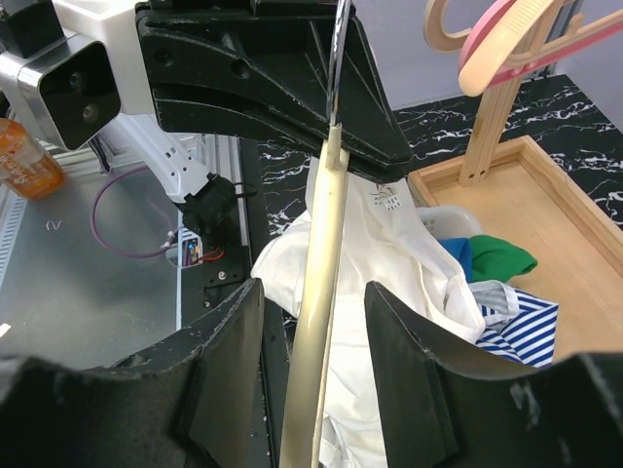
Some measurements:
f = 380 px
Question: Would cropping away the left half of this picture keep the part of the blue-and-white striped garment near column 520, row 319 in view?
Answer: Yes.

Question: Placing a thin print of this photo face down on a lightbox and looking down through the paper, which side would the green garment near column 500, row 260 appear on: left or right?
Answer: Left.

Question: Would the blue-and-white striped garment near column 520, row 319 sit on the right once the photo is rotated through 180 degrees?
Answer: No.

